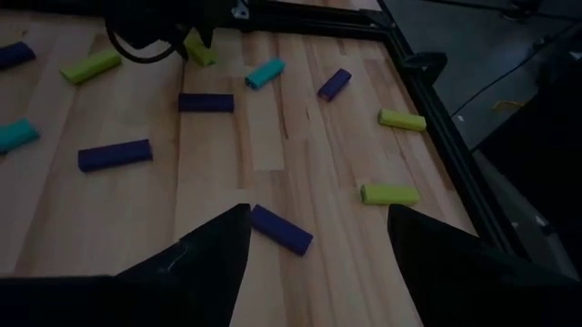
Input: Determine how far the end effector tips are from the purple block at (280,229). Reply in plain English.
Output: About 23.0 centimetres.
